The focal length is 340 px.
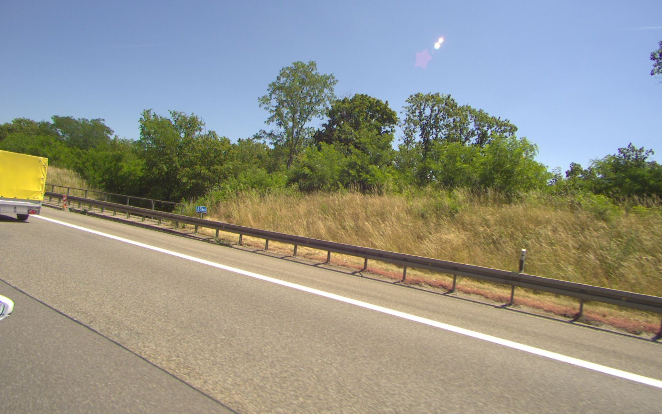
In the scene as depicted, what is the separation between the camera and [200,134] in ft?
129

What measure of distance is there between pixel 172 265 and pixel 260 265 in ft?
8.07

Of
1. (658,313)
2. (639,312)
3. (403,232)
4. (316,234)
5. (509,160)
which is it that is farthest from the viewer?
(509,160)

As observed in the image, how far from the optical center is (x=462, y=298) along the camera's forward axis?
27.4 feet

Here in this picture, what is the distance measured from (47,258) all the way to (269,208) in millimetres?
9567

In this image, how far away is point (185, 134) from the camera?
35.9 metres

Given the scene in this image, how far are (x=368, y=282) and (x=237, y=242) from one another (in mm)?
6456

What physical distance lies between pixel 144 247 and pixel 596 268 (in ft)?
42.3

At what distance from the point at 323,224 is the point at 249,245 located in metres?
3.09

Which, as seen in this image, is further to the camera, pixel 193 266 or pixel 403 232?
pixel 403 232

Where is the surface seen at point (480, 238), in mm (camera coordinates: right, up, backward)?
(5166, -731, -11884)

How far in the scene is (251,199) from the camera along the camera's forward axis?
17997 millimetres

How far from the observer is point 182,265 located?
7899mm

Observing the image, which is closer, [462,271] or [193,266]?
[193,266]

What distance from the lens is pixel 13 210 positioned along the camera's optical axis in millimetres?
10469

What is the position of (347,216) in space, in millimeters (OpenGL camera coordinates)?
(637, 1, -14623)

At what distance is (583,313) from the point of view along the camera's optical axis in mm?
7381

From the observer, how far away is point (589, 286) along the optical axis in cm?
881

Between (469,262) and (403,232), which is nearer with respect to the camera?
(469,262)

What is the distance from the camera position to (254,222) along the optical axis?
15.8m

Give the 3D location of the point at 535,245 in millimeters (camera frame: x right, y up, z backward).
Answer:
(6338, -873, -10634)

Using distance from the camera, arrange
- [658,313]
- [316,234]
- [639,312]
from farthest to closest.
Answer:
[316,234] → [639,312] → [658,313]

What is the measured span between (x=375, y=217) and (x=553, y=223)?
623 centimetres
